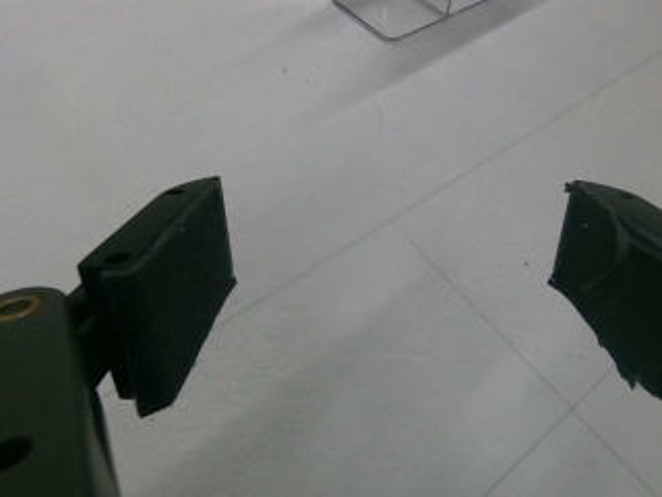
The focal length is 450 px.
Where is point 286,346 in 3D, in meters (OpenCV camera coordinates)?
(-0.014, 0.032, 0.148)

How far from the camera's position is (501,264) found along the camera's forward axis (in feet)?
0.539

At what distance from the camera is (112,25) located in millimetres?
253

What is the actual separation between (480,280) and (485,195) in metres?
0.041

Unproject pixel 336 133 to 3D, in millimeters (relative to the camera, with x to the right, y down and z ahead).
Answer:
(3, -52, 204)

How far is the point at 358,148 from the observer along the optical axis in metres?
0.199

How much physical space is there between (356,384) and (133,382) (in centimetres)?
7.9

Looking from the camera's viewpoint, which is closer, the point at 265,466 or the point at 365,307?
the point at 265,466

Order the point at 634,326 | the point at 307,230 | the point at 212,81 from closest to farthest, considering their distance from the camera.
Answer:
the point at 634,326 < the point at 307,230 < the point at 212,81

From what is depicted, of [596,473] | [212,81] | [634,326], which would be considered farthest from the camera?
[212,81]

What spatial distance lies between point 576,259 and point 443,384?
6.5 cm

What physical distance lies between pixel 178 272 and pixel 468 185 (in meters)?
0.137

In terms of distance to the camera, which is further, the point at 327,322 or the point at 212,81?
the point at 212,81

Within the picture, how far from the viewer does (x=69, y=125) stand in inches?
8.25

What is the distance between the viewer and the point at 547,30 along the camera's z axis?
248 millimetres

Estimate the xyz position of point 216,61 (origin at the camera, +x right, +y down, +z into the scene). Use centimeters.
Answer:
(-5.9, -9.7, 23.4)

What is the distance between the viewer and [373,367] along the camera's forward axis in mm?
144

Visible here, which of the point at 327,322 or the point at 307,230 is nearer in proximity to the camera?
the point at 327,322

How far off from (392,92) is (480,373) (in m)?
0.142

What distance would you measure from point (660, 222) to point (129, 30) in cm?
26.8

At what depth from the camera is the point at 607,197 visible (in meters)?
0.087

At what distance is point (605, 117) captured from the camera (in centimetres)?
20.8

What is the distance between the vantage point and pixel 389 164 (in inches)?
7.60
